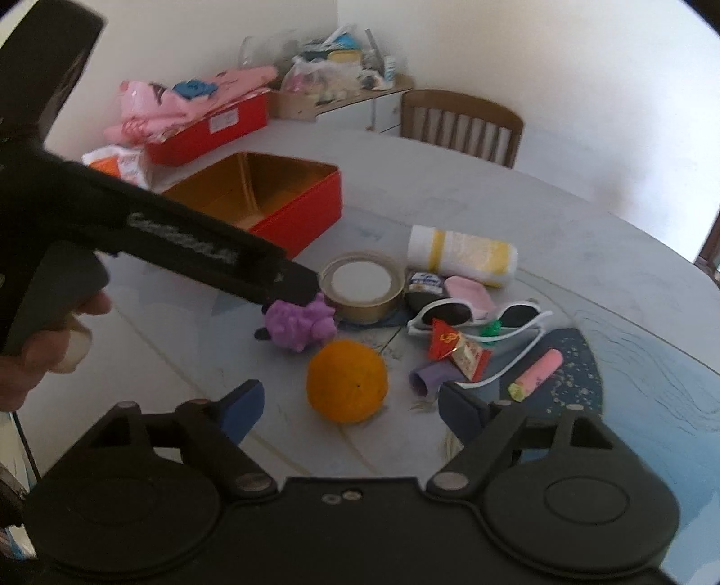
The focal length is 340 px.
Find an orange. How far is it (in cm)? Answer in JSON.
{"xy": [346, 386], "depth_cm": 19.6}
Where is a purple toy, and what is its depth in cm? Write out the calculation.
Location: (293, 327)
Endpoints: (267, 330), (332, 318)
Size in pixels = √((332 - 267)² + (330 - 318)²) = 66 px
True size ≈ 5.0 cm
Depth = focal length × true size / size in pixels = 340 × 5.0 / 66 = 25.8 cm
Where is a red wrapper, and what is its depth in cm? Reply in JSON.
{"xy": [471, 358], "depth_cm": 24.5}
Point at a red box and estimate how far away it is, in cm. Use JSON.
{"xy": [243, 116], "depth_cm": 64.5}
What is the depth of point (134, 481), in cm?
4.8
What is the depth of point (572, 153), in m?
0.893
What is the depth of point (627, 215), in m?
0.882
